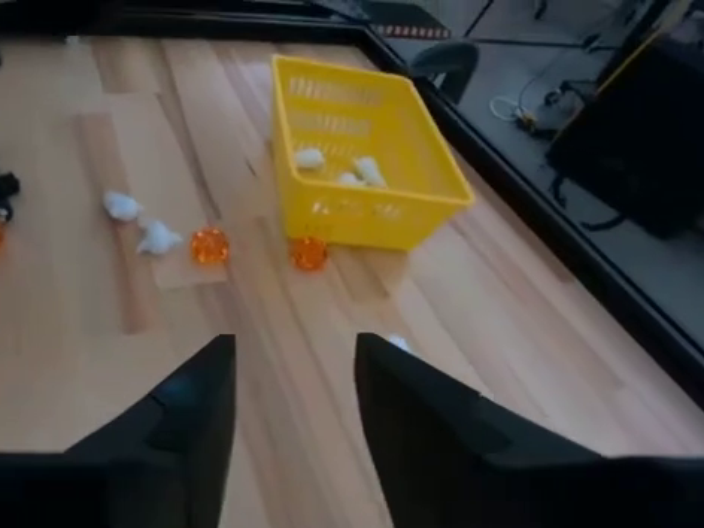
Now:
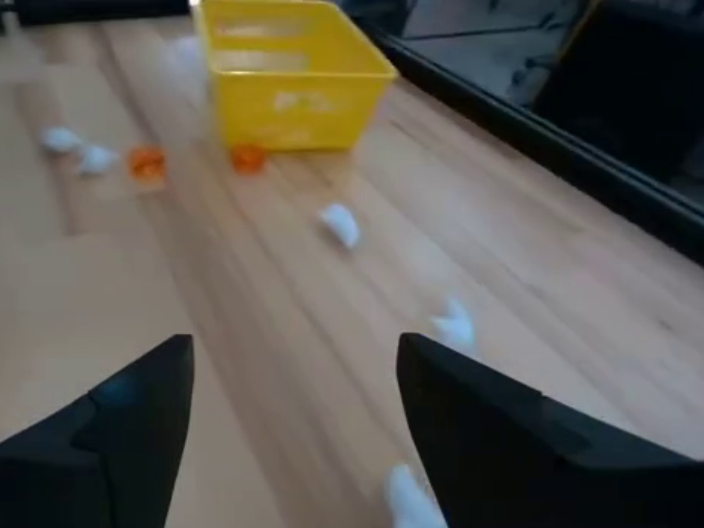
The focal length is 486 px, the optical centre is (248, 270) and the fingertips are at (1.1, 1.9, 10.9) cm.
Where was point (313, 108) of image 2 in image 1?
[382, 217]
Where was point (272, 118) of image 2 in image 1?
[338, 219]
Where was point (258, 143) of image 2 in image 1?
[319, 237]
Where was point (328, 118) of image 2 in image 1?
[394, 226]
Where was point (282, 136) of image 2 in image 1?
[345, 234]
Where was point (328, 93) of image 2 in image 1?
[400, 207]
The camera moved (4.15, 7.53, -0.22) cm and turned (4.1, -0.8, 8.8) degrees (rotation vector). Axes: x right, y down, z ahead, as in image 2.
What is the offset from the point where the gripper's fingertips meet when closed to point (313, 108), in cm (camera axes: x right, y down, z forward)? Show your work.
Match in image 1: (382, 217)
Lens distortion: small
Corrected for the turn = (382, 217) rotated by (-4.1, 0.8, -8.8) degrees = (381, 231)
Shift in y = 231 − 108 = 123 px
Pixels from centre = 231 − 270 = -39 px
Depth = (focal length × move down − pixels from centre × move ahead) / shift = (486 × 7.53 − (-39) × (-0.22)) / 123 = (3659.58 − 8.58) / 123 = 3651 / 123 = 29.7 cm
Right of the camera = (x − centre x) × depth / focal length = (313 − 248) × 29.7 / 486 = 4.0 cm
Down from the camera = (y − centre y) × depth / focal length = (108 − 270) × 29.7 / 486 = -9.9 cm
From the fingertips = (right, down, depth) − fingertips = (4.0, -9.9, 29.7) − (1.1, 1.9, 10.9) = (2.9, -11.8, 18.8) cm
Would closing now pinch that exact spot? no
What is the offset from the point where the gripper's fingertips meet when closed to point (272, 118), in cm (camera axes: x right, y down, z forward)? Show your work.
Match in image 1: (338, 219)
Lens distortion: small
Corrected for the turn = (338, 219) rotated by (-4.1, 0.8, -8.8) degrees = (338, 240)
Shift in y = 240 − 118 = 122 px
Pixels from centre = 240 − 270 = -30 px
Depth = (focal length × move down − pixels from centre × move ahead) / shift = (486 × 7.53 − (-30) × (-0.22)) / 122 = (3659.58 − 6.6) / 122 = 3652.98 / 122 = 29.9 cm
Right of the camera = (x − centre x) × depth / focal length = (272 − 248) × 29.9 / 486 = 1.5 cm
Down from the camera = (y − centre y) × depth / focal length = (118 − 270) × 29.9 / 486 = -9.4 cm
From the fingertips = (right, down, depth) − fingertips = (1.5, -9.4, 29.9) − (1.1, 1.9, 10.9) = (0.4, -11.3, 19.0) cm
Would closing now pinch that exact spot? no
